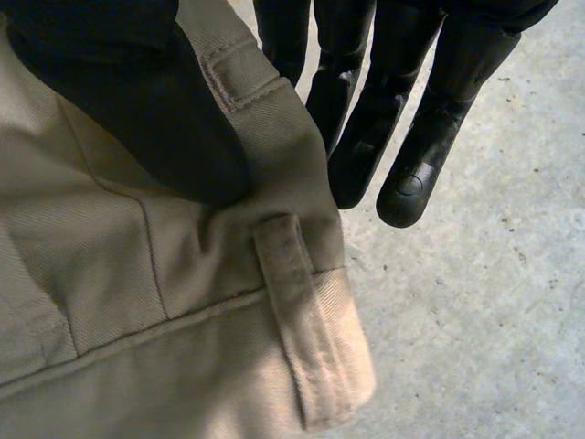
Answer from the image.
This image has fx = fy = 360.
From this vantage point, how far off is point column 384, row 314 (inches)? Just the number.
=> 27.8
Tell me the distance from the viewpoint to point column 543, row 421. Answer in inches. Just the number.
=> 26.4
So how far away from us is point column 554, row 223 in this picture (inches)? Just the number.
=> 28.6
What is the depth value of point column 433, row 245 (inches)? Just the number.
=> 28.6
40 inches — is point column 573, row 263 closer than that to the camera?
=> Yes
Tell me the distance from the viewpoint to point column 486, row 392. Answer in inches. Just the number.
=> 26.7
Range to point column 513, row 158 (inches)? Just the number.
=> 29.6
